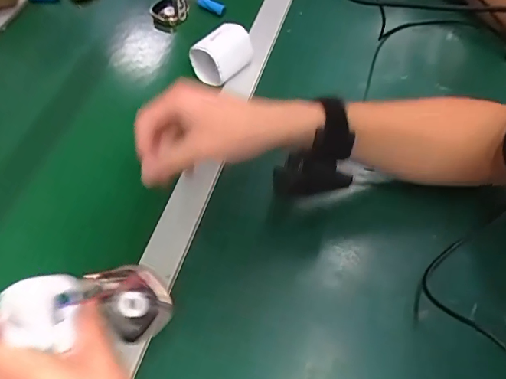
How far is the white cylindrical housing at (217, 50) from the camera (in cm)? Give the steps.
Opposite edges: (195, 74), (249, 35)
Real span ~ 8.7 cm
Span in the image = sqrt((249 - 195)**2 + (74 - 35)**2) = 67 px
Focal length ~ 430 px
Depth = focal length * real span / span in the image = 430 * 8.7 / 67 = 55.8 cm
